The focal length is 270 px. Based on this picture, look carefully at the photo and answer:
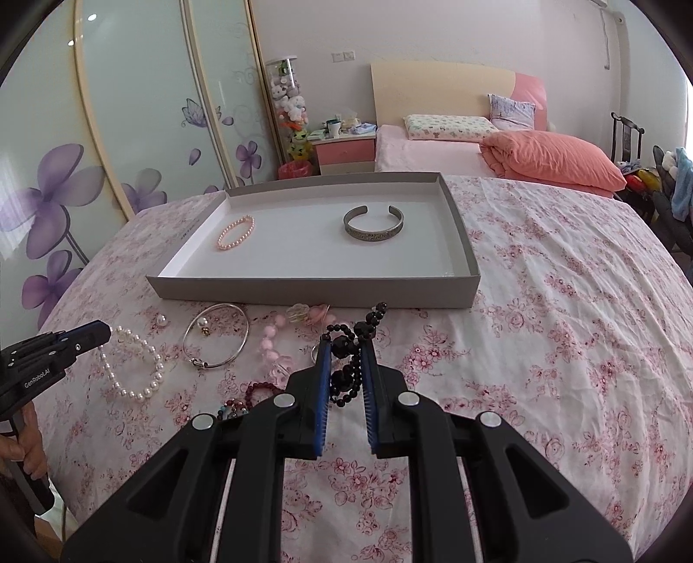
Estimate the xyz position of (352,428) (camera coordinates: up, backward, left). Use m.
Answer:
(-0.089, -0.144, -0.004)

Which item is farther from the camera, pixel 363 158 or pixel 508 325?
pixel 363 158

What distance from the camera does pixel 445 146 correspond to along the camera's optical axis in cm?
138.0

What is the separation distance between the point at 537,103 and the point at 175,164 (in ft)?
8.501

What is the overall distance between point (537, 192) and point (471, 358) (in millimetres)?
340

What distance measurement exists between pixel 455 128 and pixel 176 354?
6.022ft

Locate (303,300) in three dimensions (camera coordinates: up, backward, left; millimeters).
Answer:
(-15, -213, 34)

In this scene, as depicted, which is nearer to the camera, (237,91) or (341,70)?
(237,91)

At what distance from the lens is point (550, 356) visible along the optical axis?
151mm

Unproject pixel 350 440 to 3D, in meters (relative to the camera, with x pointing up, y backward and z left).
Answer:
(-0.094, -0.138, -0.003)

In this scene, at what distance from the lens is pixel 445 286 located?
0.594 feet

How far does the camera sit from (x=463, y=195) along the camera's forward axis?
335mm

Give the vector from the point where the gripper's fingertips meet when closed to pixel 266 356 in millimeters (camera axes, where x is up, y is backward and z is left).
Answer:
(-17, -51, 58)

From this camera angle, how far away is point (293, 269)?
0.260 meters

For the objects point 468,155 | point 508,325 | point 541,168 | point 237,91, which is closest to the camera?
point 508,325

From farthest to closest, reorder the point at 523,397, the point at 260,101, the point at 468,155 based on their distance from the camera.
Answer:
the point at 260,101 > the point at 468,155 > the point at 523,397

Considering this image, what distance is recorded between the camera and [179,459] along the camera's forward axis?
0.152 feet

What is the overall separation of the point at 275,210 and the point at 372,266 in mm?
187

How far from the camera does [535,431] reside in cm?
11.5

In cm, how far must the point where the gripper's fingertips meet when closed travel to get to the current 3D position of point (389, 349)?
6.2

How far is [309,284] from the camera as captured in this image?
197 millimetres

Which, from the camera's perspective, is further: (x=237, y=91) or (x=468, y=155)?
(x=237, y=91)

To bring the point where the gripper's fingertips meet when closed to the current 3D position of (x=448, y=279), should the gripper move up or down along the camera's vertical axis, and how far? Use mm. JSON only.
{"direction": "up", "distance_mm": 38}

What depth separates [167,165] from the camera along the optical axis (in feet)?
3.245

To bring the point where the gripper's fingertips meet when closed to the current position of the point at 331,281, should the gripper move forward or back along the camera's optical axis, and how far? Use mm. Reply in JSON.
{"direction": "forward", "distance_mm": 63}

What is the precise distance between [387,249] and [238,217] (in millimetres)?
230

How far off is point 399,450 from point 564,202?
1.471ft
